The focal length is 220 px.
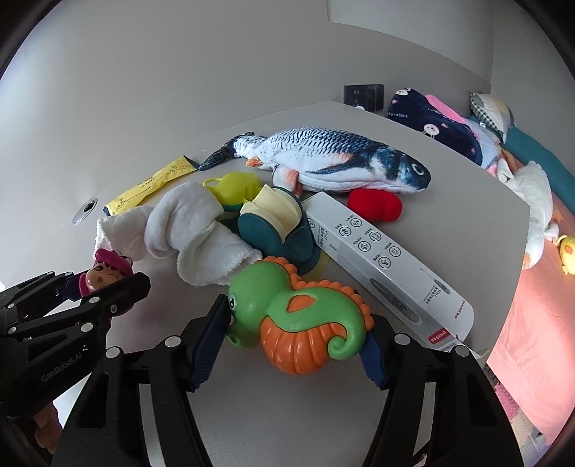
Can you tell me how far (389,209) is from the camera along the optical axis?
6.34 inches

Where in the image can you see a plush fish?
[341, 158]

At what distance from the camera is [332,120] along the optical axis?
13.97 inches

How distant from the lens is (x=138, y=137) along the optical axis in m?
0.291

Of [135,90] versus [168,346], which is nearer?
[168,346]

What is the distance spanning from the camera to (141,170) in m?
0.311

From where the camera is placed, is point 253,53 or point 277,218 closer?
point 277,218

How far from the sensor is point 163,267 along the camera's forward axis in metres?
0.171

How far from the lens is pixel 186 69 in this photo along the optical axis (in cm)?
26.0

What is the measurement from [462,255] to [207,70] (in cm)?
44.9

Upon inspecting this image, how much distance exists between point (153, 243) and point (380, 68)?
2.296ft

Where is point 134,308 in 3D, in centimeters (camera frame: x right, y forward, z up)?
(-12.7, 14.6, -5.5)

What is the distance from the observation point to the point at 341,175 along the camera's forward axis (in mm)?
166

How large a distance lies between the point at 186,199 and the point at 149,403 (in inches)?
5.86

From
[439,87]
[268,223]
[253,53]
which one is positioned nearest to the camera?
[268,223]

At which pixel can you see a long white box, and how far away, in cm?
[388,273], 11.9 cm

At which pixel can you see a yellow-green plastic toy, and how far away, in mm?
(234, 187), 181 mm

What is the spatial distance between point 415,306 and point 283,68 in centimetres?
46.6

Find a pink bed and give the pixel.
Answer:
(532, 323)

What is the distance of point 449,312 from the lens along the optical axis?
0.097 metres

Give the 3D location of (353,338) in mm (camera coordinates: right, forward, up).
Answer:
(26, 79, -38)
